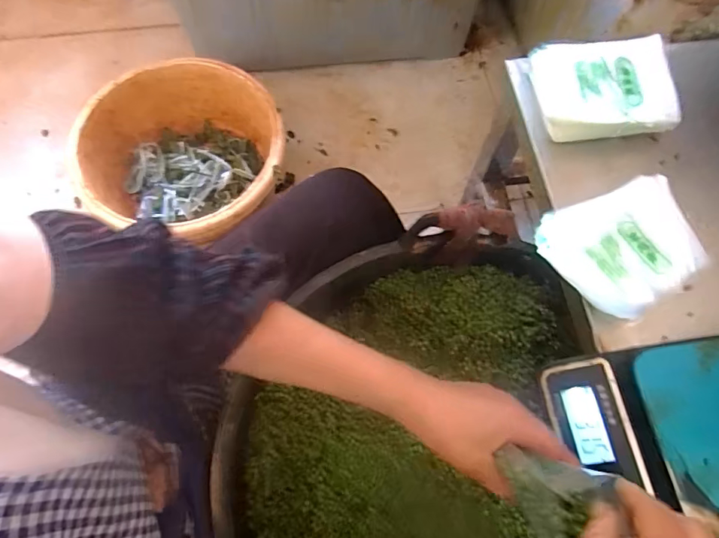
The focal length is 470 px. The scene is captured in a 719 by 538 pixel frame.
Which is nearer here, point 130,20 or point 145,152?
point 145,152

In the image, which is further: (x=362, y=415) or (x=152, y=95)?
(x=152, y=95)

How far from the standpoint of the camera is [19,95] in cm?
118.6

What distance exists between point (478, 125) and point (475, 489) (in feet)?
2.63

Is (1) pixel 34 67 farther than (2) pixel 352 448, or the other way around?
(1) pixel 34 67

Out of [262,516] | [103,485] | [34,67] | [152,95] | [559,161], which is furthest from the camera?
[34,67]

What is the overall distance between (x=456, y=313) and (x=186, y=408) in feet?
0.99

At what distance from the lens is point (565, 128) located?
534 millimetres

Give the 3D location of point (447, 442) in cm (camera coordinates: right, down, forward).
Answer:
(6.6, 12.9, 35.3)

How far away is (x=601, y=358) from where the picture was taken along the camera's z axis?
42.0cm

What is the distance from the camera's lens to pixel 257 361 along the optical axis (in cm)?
35.0

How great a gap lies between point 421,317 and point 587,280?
17.6cm

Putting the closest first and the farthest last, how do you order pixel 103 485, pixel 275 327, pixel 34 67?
pixel 103 485, pixel 275 327, pixel 34 67

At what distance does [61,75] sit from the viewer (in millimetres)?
1195

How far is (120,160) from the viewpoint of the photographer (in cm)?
101.8

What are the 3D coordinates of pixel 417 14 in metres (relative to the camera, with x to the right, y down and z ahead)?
(0.123, -0.545, 1.013)

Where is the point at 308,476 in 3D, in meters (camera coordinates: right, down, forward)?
(-0.051, 0.210, 0.479)

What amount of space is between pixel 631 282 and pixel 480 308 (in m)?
0.15

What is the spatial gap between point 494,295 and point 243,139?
72.5 cm

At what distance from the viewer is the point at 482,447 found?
1.138ft

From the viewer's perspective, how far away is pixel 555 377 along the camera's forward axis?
0.43 meters

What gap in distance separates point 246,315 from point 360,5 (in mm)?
863

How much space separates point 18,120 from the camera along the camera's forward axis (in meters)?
1.14
